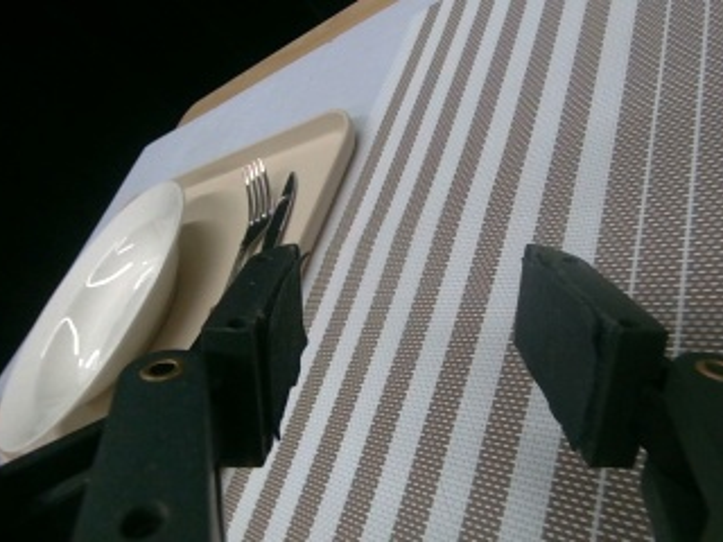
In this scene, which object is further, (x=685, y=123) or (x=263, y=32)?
(x=263, y=32)

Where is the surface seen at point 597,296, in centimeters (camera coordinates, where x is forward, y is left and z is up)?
(7.9, -3.8, -0.4)

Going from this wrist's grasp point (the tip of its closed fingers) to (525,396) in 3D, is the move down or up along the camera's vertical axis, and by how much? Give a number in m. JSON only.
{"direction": "down", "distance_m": 0.030}

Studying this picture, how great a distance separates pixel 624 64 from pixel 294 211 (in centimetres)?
18.3

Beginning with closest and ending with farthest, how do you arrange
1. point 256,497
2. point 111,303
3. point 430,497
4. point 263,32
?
point 430,497
point 256,497
point 111,303
point 263,32

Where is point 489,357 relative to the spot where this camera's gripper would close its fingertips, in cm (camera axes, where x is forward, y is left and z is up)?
(4.6, -3.0, -2.2)

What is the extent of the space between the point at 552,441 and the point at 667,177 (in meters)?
0.089

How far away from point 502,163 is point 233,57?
1.319m

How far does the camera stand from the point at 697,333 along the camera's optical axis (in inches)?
4.84

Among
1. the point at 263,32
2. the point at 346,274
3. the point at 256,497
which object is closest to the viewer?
the point at 256,497

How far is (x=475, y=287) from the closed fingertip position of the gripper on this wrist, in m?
0.071

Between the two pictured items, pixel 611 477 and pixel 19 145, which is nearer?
pixel 611 477

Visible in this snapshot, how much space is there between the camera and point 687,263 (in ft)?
0.436

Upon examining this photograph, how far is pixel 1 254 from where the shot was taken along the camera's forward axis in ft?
3.033

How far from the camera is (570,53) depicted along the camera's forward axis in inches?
8.17

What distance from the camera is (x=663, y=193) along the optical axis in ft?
0.486

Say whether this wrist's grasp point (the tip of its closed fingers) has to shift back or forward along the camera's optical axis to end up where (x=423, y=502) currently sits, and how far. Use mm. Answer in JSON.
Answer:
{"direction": "forward", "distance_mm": 35}

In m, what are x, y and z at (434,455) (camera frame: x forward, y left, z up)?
(0.153, -0.023, -0.058)

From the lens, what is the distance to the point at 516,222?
0.181 m

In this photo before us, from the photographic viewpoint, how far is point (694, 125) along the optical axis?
6.01 inches

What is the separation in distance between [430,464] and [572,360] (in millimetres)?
85

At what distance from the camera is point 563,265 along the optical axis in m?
0.091

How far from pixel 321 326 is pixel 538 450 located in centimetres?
11.5

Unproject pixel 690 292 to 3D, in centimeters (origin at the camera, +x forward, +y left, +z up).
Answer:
(12.9, -8.8, -0.6)

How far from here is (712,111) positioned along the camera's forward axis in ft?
0.494

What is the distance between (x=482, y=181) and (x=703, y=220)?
0.085 m

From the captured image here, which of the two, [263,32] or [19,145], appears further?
[263,32]
